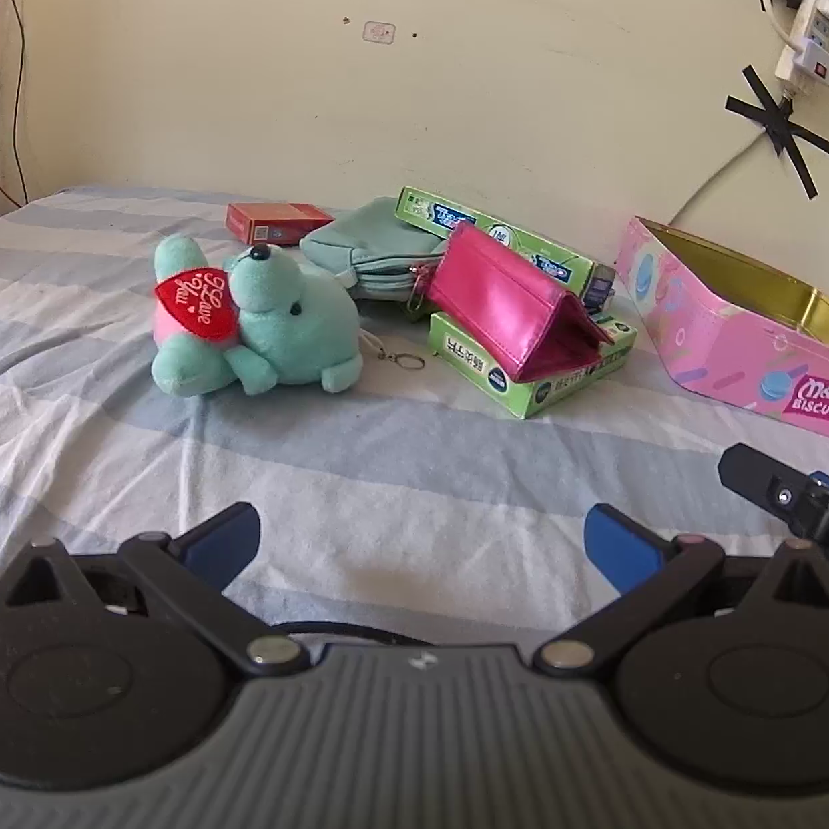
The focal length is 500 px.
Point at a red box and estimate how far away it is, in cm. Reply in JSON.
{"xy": [252, 221], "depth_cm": 37.7}
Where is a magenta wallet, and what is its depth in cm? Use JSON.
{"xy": [534, 327], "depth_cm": 23.7}
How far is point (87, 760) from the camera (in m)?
0.034
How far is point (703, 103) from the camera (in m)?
0.450
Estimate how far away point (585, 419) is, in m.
0.272
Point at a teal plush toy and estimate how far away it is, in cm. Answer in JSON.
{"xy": [263, 321], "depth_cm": 21.7}
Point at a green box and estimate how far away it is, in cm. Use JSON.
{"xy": [590, 279], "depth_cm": 31.7}
